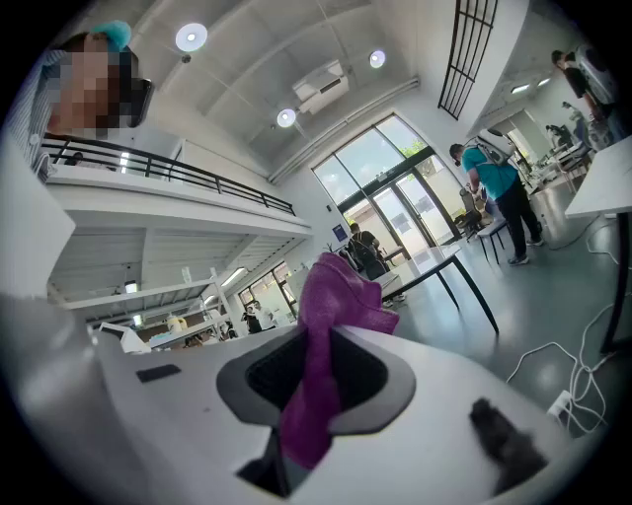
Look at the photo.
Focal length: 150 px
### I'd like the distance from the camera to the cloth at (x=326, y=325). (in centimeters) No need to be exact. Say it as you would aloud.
Ten centimetres.

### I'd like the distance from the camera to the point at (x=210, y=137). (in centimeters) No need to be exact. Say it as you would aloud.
Two hundred ninety-four centimetres.

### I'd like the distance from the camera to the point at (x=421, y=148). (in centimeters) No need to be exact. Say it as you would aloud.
Three hundred fifty-seven centimetres.

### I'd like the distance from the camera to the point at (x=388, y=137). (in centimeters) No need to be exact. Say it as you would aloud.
Three hundred ninety-eight centimetres.

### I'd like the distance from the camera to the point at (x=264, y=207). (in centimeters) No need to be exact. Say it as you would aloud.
Three hundred eight centimetres.

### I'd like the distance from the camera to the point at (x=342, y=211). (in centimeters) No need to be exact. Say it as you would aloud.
Four hundred seventy-one centimetres.

